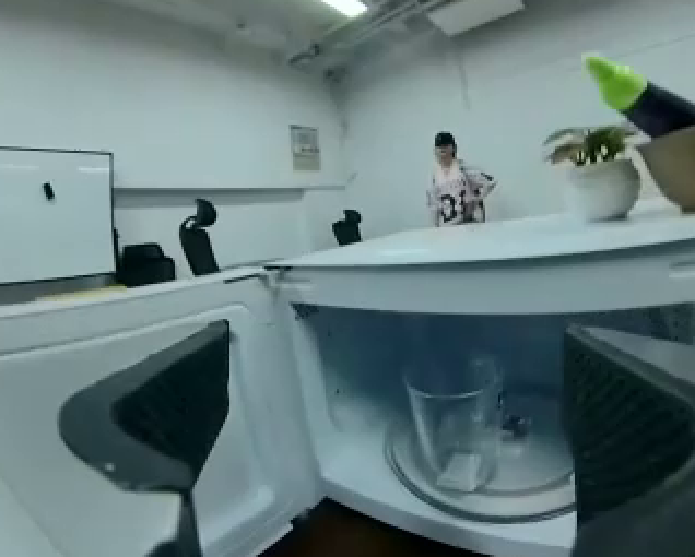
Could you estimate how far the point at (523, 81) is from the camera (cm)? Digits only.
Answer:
263
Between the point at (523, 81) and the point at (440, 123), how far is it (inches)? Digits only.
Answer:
42
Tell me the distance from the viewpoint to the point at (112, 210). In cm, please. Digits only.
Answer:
233
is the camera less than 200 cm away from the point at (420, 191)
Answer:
no
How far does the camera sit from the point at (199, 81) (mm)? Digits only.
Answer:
2849
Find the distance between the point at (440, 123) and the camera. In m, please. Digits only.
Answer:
3.37
